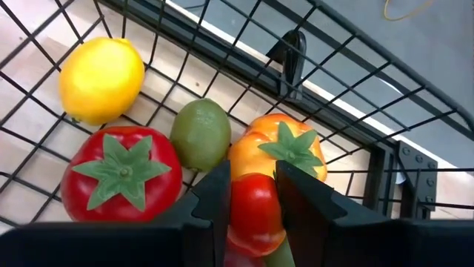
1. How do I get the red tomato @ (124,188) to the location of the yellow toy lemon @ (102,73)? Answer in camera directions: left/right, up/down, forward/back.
1.2 inches left, 2.7 inches up and 1.3 inches forward
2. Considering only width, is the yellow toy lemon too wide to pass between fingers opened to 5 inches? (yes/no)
no
